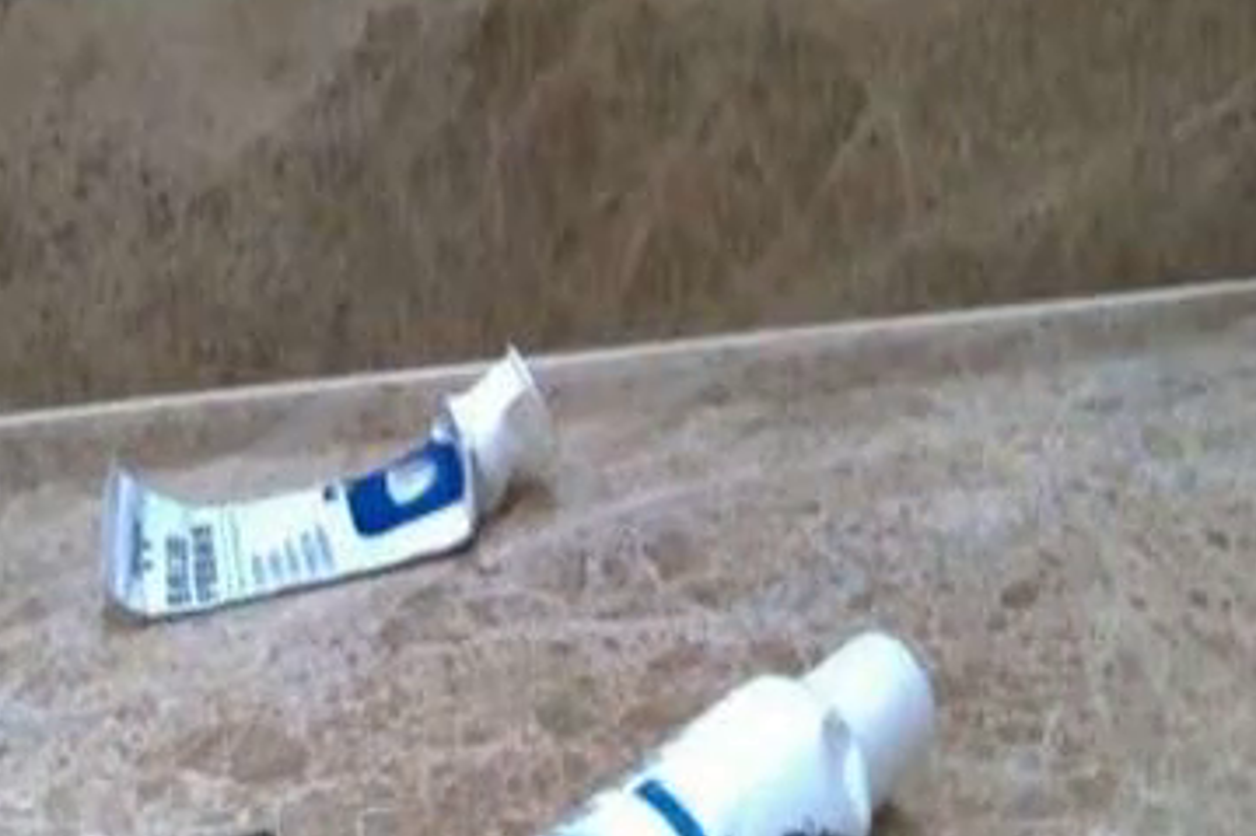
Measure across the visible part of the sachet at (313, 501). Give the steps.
True span ≈ 14.4 cm
Edges: (105, 566), (547, 430)
Apparent span = √((547 − 105)² + (566 − 430)²) = 462 px
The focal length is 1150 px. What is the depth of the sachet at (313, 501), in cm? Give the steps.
Distance = focal length × true span ÷ apparent span = 1150 × 14.4 ÷ 462 = 35.8 cm
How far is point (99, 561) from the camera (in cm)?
36.5
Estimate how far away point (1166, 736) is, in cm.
28.8
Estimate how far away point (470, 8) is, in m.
0.424
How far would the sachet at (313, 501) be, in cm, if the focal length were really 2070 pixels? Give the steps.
Distance = focal length × true span ÷ apparent span = 2070 × 14.4 ÷ 462 = 64.5 cm
